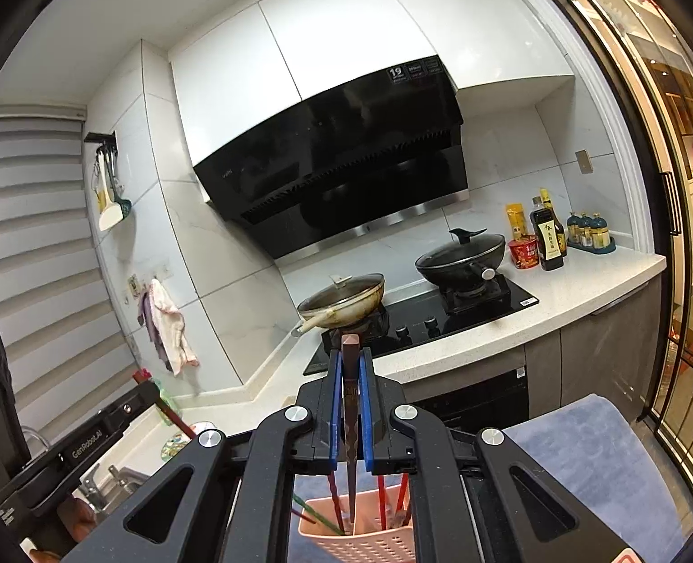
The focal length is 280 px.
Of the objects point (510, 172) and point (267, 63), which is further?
point (510, 172)

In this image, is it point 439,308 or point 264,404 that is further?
point 439,308

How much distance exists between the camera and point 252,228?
3.582 ft

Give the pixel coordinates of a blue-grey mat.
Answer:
(589, 460)

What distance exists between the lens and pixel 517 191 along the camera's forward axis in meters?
1.030

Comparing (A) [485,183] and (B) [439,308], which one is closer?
(B) [439,308]

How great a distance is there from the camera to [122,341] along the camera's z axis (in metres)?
0.842

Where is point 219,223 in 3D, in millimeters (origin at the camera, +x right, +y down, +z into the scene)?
(-473, -219, 955)

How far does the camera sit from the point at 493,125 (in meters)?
0.982

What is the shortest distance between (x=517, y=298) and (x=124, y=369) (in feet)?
4.715

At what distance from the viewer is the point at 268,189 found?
88.8 cm

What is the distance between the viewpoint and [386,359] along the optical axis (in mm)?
757

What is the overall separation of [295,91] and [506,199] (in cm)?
95.1

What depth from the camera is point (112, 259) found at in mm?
796

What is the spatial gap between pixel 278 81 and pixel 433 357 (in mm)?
958

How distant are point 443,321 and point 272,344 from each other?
0.634 m

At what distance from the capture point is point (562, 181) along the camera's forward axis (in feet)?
3.166

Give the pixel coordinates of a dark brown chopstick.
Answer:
(350, 420)

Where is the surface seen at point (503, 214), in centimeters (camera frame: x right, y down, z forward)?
(68.9, -30.1, 106.7)
